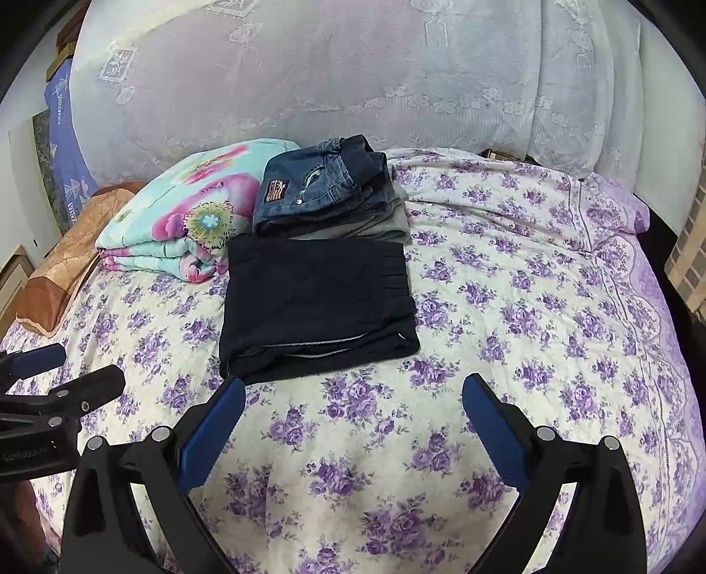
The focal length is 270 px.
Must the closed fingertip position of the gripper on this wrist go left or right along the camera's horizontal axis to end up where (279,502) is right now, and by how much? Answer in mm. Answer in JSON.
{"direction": "left", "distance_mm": 75}

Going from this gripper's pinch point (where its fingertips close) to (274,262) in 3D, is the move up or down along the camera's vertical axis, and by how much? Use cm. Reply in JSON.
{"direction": "up", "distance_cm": 9.1}

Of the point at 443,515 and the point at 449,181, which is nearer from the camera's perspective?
the point at 443,515

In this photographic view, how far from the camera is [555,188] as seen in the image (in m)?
0.478

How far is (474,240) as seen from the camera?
48.2 centimetres

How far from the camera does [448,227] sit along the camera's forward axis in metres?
0.500

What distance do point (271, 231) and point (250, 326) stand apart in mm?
172

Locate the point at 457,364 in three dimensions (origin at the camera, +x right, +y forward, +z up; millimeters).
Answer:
(125, 310, -78)

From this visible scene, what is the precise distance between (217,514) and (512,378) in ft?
1.249

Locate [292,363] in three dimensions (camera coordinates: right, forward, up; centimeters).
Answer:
(-7.3, 30.7, -7.4)

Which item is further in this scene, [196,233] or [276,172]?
[276,172]

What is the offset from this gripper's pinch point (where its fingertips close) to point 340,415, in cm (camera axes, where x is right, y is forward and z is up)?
(-1.6, 14.8, -8.8)

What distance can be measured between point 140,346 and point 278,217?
30.1 cm

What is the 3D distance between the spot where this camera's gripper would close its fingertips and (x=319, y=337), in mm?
175

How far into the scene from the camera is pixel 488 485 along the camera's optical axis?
20.9cm

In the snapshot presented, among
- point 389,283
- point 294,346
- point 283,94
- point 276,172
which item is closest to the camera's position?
point 294,346

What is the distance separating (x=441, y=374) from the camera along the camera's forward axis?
0.994 feet

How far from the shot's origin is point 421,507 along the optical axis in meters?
0.202

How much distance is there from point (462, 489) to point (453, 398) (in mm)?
107

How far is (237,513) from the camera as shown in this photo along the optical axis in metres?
0.196

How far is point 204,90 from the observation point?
48.4cm

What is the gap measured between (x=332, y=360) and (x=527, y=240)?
0.441 metres

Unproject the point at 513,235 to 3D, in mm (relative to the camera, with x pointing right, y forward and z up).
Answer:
(318, 467, 130)

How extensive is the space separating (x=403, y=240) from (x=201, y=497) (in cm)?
48.6

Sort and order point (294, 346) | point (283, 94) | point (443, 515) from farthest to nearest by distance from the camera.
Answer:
point (283, 94), point (294, 346), point (443, 515)

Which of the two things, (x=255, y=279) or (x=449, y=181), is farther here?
(x=449, y=181)

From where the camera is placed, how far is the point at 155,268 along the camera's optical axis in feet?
1.386
